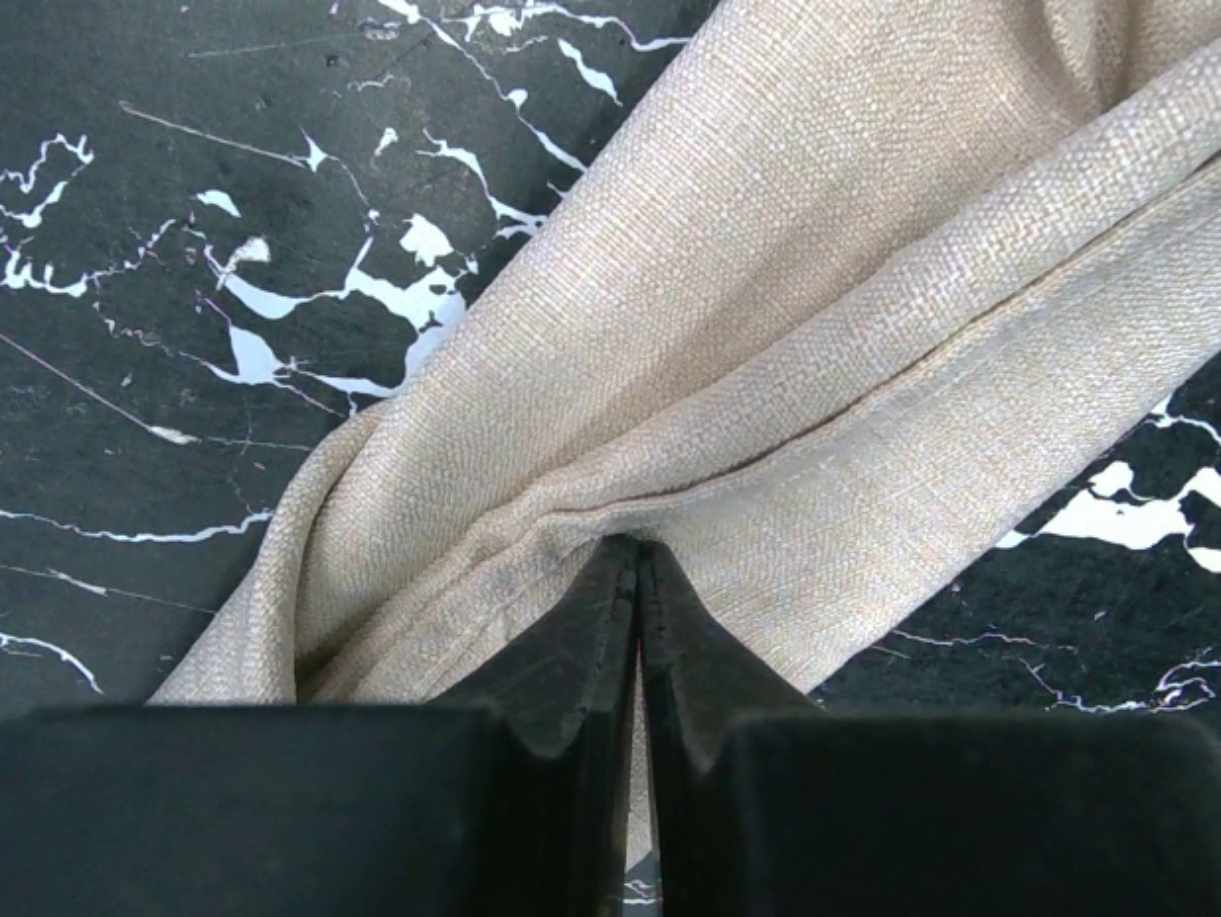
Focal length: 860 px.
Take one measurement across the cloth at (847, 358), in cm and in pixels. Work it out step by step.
Real size ~ 8.9 cm
Endpoints: (638, 108), (997, 537)
Size in the image = sqrt((997 - 638)**2 + (537 - 108)**2) = 559 px
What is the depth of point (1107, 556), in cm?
17.0
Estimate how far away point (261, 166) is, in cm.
12.6
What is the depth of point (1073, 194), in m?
0.105
